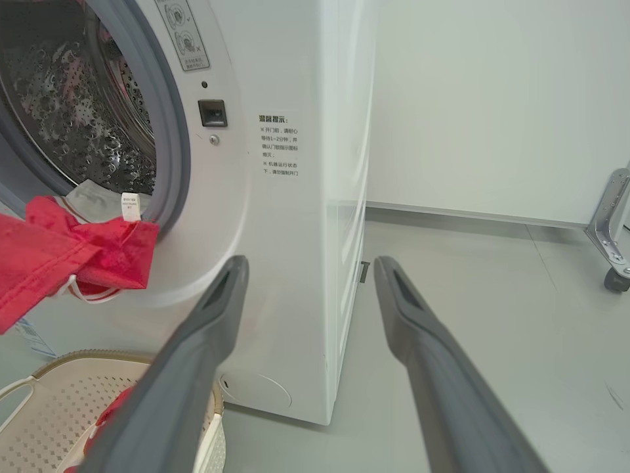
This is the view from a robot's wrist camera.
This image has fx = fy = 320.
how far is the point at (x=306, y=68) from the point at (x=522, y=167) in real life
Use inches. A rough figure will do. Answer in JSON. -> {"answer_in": 30}
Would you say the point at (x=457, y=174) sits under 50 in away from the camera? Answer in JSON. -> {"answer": true}
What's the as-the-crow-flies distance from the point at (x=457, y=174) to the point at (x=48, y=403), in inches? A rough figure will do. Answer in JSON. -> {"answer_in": 37}
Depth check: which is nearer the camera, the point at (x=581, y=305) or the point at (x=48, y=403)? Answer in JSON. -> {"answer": "point at (x=48, y=403)"}
